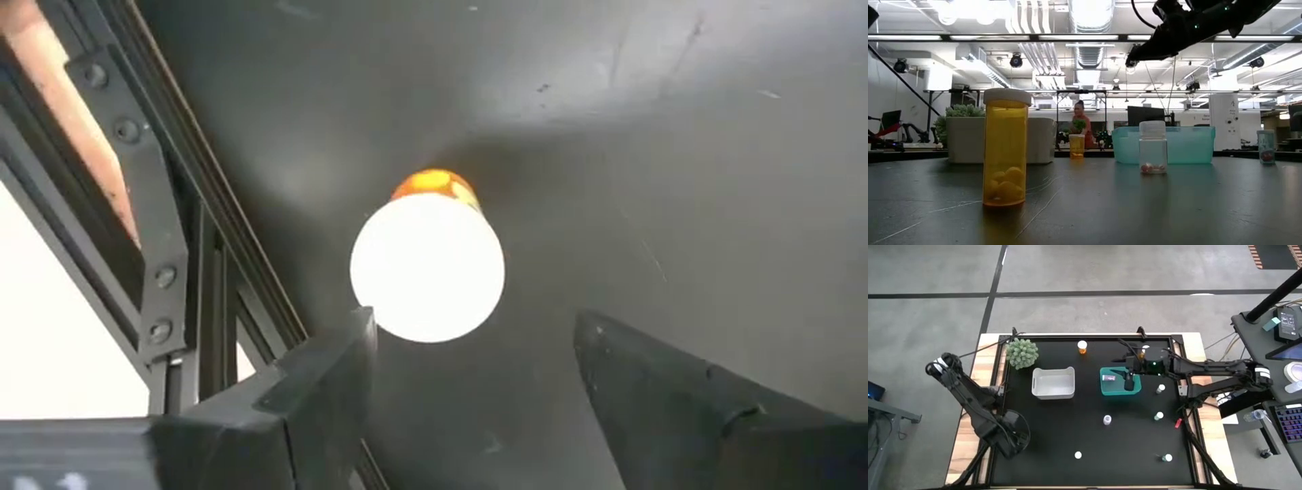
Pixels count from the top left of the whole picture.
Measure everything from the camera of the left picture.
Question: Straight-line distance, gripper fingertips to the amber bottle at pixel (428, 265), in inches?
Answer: 1.1 inches

